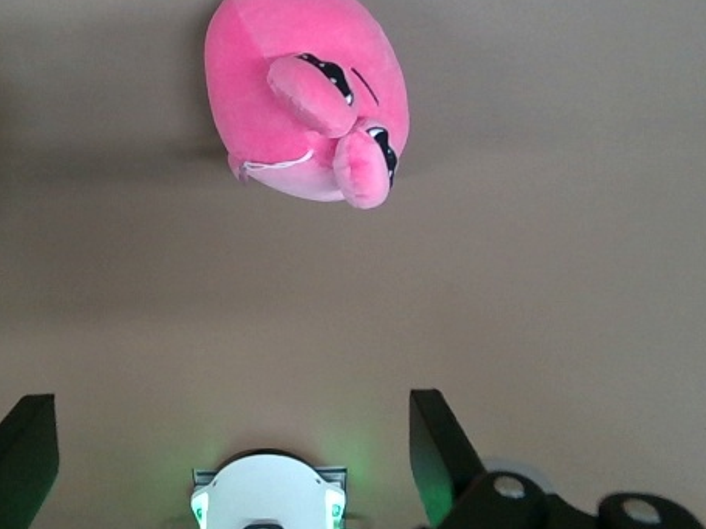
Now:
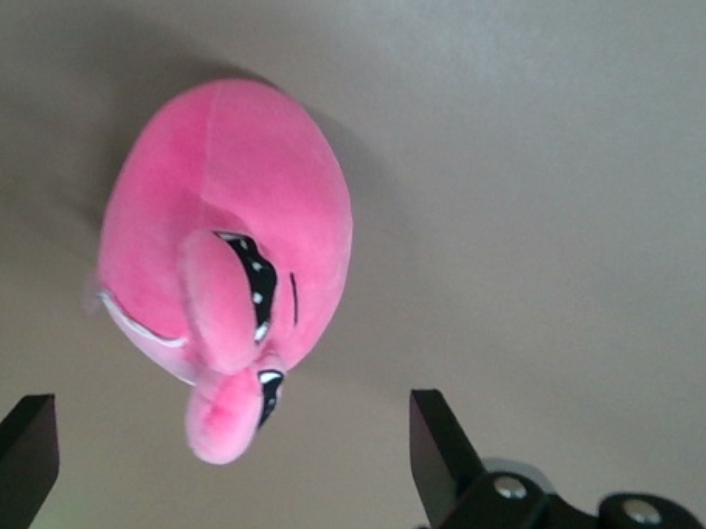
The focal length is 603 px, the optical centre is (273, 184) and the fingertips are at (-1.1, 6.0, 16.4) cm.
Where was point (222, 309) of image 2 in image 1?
[312, 88]
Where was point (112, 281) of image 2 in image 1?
[246, 153]
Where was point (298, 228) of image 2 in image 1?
[338, 37]
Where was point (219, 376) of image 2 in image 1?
[341, 143]
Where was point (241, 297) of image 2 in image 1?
[321, 79]
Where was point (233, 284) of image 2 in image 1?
[312, 75]
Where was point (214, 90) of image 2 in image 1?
out of view
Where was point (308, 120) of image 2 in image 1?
out of view
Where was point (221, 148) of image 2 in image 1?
[257, 21]
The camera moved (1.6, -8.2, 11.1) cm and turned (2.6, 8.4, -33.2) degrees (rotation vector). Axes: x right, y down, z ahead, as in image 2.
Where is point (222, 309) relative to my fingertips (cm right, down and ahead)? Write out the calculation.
In image 1: (312, 88)
Lens distortion: small
With the camera's turn undone = (312, 88) rotated by (-2.6, -8.4, 33.2) degrees = (266, 127)
Shift in y = 127 − 309 = -182 px
Pixels from centre = 127 − 184 = -57 px
Depth = (focal length × move down − pixels from centre × move ahead) / shift = (603 × (-8.2) − (-57) × 11.1) / (-182) = (-4944.6 − (-632.7)) / (-182) = -4311.9 / (-182) = 23.7 cm
Right of the camera = (x − centre x) × depth / focal length = (222 − 273) × 23.7 / 603 = -2.0 cm
Down from the camera = (y − centre y) × depth / focal length = (309 − 184) × 23.7 / 603 = 4.9 cm
From the fingertips = (right, down, depth) − fingertips = (-2.0, 4.9, 23.7) − (-1.1, 6.0, 16.4) = (-0.9, -1.1, 7.3) cm
Is that point where the fingertips would close? no
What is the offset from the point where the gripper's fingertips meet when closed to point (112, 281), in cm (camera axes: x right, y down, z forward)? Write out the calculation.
In image 1: (246, 153)
Lens distortion: small
With the camera's turn undone = (246, 153) rotated by (-2.6, -8.4, 33.2) degrees = (175, 144)
Shift in y = 144 − 281 = -137 px
Pixels from centre = 144 − 184 = -40 px
Depth = (focal length × move down − pixels from centre × move ahead) / shift = (603 × (-8.2) − (-40) × 11.1) / (-137) = (-4944.6 − (-444)) / (-137) = -4500.6 / (-137) = 32.9 cm
Right of the camera = (x − centre x) × depth / focal length = (112 − 273) × 32.9 / 603 = -8.8 cm
Down from the camera = (y − centre y) × depth / focal length = (281 − 184) × 32.9 / 603 = 5.3 cm
From the fingertips = (right, down, depth) − fingertips = (-8.8, 5.3, 32.9) − (-1.1, 6.0, 16.4) = (-7.7, -0.7, 16.5) cm
Is that point where the fingertips would close? no
